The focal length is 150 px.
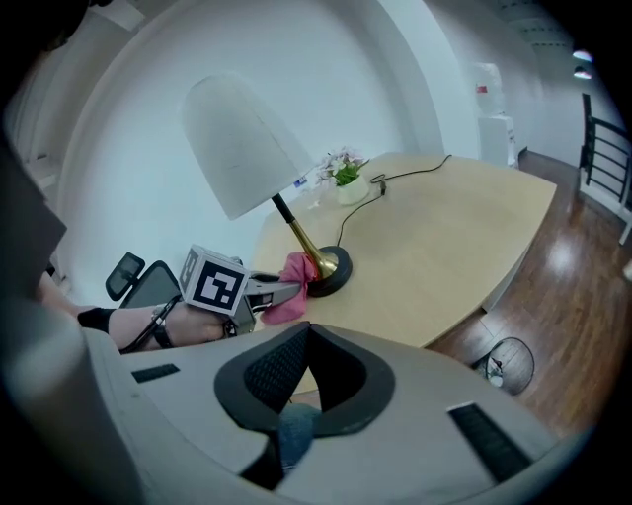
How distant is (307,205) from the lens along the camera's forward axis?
76.8 cm

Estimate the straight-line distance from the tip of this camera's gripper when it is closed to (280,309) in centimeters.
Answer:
16.7

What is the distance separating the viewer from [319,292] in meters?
0.29

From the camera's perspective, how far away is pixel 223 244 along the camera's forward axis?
106.5 cm

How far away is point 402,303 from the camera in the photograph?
0.675 ft

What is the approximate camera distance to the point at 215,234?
40.07 inches

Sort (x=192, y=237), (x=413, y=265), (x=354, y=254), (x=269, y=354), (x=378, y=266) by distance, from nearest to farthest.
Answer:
(x=269, y=354) → (x=413, y=265) → (x=378, y=266) → (x=354, y=254) → (x=192, y=237)

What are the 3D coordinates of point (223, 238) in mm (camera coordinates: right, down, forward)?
(-685, -91, 1044)

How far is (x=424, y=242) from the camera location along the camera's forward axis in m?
0.26

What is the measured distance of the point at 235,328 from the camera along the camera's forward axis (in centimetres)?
18.6

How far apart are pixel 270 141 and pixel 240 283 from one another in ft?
0.58

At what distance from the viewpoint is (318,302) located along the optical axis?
0.944ft

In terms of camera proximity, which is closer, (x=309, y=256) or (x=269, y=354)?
(x=269, y=354)

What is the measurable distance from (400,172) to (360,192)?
0.26m

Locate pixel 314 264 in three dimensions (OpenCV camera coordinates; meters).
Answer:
(0.004, 0.030, 0.300)

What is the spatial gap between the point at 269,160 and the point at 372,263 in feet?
0.85

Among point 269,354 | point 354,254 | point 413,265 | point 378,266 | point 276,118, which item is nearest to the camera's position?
point 269,354

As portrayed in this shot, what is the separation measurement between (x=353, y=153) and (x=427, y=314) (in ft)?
1.62

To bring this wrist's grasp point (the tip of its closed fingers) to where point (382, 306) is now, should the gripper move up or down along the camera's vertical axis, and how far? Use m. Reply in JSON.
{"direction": "down", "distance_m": 0.039}

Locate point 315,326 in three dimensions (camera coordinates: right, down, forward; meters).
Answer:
(0.002, 0.054, 0.098)

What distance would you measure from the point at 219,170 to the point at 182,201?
111.9cm

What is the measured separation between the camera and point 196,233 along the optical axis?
0.98 metres

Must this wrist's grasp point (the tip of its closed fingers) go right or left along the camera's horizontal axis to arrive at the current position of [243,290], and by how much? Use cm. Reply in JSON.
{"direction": "left", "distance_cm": 9.0}

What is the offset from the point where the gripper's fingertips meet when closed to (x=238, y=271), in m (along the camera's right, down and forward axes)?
(-0.087, -0.025, 0.070)

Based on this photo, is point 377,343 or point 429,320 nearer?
point 377,343

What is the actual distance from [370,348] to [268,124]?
0.749 feet

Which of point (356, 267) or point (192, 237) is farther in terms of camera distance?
point (192, 237)
